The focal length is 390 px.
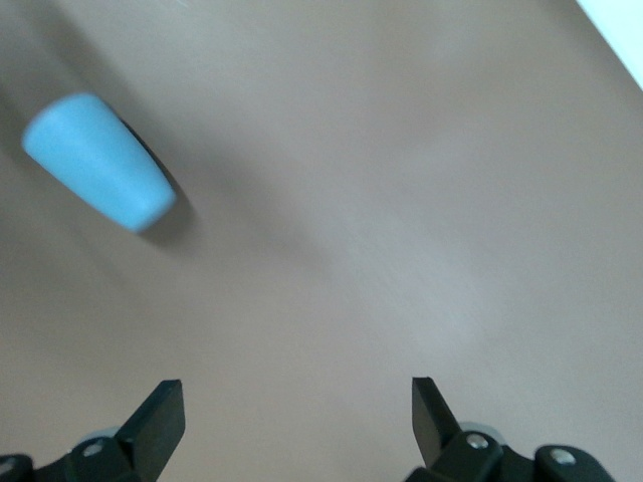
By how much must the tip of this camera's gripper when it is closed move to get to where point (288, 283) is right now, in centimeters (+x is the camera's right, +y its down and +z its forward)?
(-2.5, -1.7, 23.8)

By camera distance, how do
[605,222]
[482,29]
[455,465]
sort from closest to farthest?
1. [455,465]
2. [482,29]
3. [605,222]

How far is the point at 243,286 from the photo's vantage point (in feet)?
1.316

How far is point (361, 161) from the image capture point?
39.0cm

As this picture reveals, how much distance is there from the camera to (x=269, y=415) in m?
0.418

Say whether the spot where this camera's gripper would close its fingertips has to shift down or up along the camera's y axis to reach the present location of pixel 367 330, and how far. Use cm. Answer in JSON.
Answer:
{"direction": "down", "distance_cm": 3.4}

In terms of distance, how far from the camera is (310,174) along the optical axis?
390 mm

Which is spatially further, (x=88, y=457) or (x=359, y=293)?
(x=359, y=293)

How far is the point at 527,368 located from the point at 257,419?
299 mm

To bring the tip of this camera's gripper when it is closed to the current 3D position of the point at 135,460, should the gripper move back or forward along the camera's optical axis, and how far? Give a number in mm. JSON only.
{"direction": "back", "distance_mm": 53}

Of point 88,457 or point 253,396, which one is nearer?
point 88,457

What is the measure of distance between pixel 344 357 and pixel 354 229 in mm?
137

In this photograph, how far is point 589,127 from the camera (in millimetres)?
392

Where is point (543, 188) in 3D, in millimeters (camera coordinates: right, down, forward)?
(226, -56, 399)

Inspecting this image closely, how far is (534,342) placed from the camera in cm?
41.8

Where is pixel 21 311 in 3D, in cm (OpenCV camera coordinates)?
(-31.2, 7.1, 39.7)

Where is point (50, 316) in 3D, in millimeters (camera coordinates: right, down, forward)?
(-283, 77, 399)

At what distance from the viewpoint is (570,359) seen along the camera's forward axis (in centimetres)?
42.2

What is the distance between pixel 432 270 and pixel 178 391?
31.1cm

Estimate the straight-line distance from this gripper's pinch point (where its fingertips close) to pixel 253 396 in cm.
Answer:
28.0

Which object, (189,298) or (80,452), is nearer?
(80,452)

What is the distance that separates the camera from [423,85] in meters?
0.384

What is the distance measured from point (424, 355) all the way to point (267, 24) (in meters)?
0.372

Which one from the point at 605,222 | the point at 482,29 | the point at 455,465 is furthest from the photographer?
the point at 605,222

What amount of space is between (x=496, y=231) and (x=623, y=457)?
302mm

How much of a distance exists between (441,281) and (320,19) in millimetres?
288

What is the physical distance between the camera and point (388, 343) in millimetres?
413
